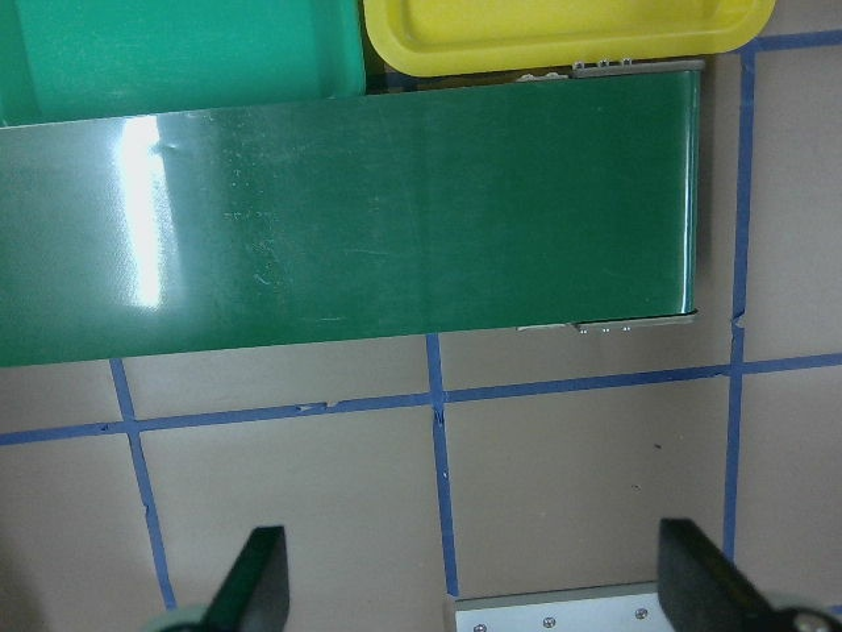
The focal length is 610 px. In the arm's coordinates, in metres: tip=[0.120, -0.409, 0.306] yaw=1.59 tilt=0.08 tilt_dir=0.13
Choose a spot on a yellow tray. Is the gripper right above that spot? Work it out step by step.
Yellow tray: pixel (428, 38)
Going straight down, the gripper lands at: (438, 332)
Gap right in the picture: about -0.002 m
Gap up in the picture: about 0.194 m
Picture right, in the arm's axes = (cos(yaw), sin(yaw)) = (cos(1.59), sin(1.59)) = (-0.019, 1.000)
Picture up, in the arm's axes = (-sin(yaw), cos(yaw)) = (-1.000, -0.019)
Move = gap right * picture right + gap up * picture up = -0.002 * (-0.019, 1.000) + 0.194 * (-1.000, -0.019) = (-0.194, -0.006) m
New position = tip + move = (0.120, -0.409) + (-0.194, -0.006) = (-0.074, -0.415) m
Length of the move = sqrt((-0.194)^2 + (-0.006)^2) = 0.194 m
Lined up (within 0.02 m)? 0.194 >= 0.02, so no
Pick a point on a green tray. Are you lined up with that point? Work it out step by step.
Green tray: pixel (513, 204)
Going straight down, the gripper lands at: (438, 332)
Gap right in the picture: about 0.048 m
Gap up in the picture: about 0.082 m
Picture right, in the arm's axes = (cos(yaw), sin(yaw)) = (cos(1.59), sin(1.59)) = (-0.019, 1.000)
Picture up, in the arm's axes = (-sin(yaw), cos(yaw)) = (-1.000, -0.019)
Move = gap right * picture right + gap up * picture up = 0.048 * (-0.019, 1.000) + 0.082 * (-1.000, -0.019) = (-0.083, 0.046) m
New position = tip + move = (0.120, -0.409) + (-0.083, 0.046) = (0.037, -0.363) m
Length of the move = sqrt((-0.083)^2 + 0.046^2) = 0.095 m
Lined up (within 0.02 m)? 0.095 >= 0.02, so no
